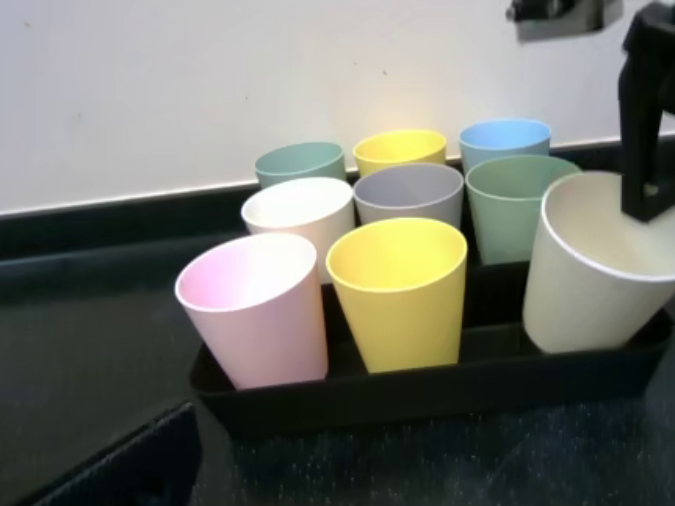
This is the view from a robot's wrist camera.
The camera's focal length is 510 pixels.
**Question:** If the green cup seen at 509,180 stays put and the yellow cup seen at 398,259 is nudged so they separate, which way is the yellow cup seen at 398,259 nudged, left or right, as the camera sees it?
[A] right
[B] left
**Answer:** [B] left

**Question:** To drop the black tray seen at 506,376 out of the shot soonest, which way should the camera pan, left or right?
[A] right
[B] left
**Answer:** [B] left

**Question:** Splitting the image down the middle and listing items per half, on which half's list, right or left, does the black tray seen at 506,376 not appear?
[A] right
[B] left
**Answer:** [B] left

